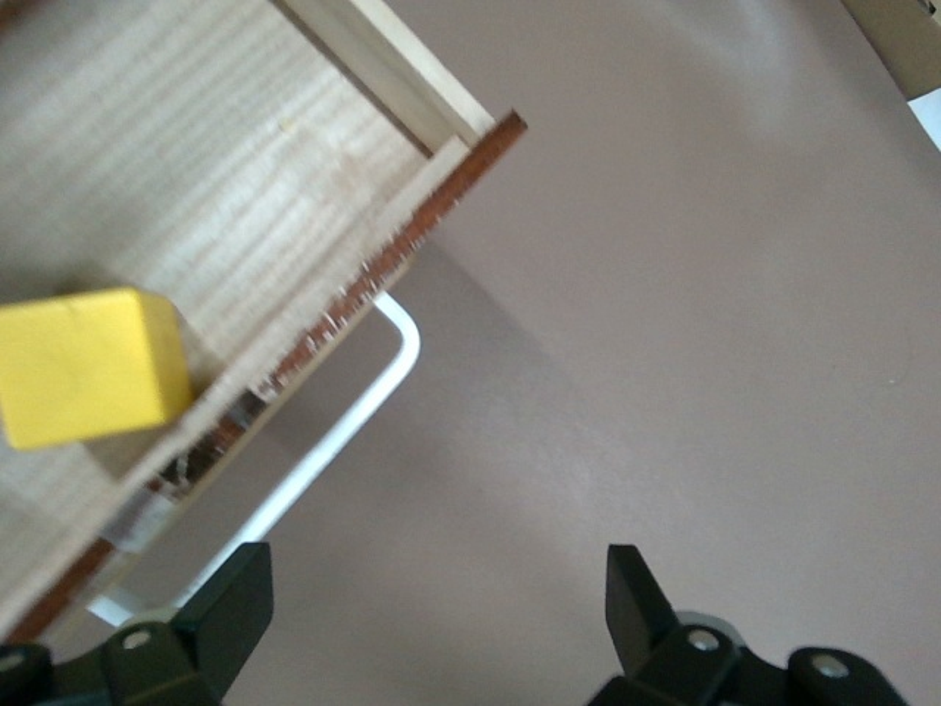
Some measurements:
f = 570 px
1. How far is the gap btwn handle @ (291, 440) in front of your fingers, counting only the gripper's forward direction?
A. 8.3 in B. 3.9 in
A. 8.3 in
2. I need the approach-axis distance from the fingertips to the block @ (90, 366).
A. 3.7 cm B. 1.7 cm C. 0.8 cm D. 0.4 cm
A. 3.7 cm
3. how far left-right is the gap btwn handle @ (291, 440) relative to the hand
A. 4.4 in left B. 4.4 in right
A. 4.4 in left
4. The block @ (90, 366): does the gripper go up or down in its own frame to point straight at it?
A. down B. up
B. up
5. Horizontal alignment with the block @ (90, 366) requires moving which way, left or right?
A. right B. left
B. left
